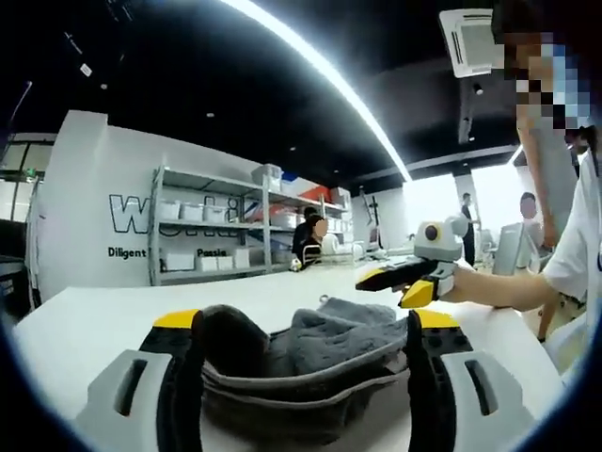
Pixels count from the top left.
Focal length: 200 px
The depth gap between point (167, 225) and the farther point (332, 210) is 2.9 m.
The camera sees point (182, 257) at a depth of 2.0 m.
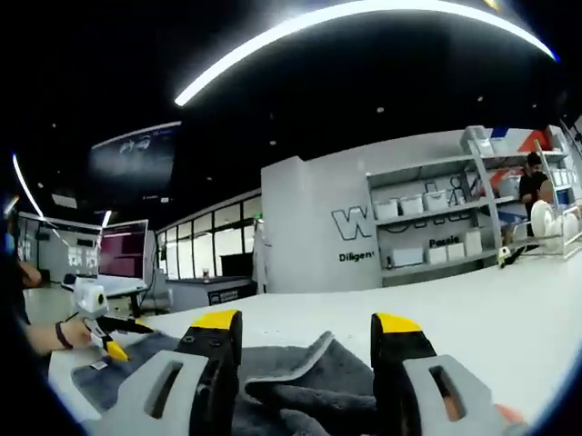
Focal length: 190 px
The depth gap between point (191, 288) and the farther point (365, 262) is 0.4 m.
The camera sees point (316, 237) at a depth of 2.9 m.
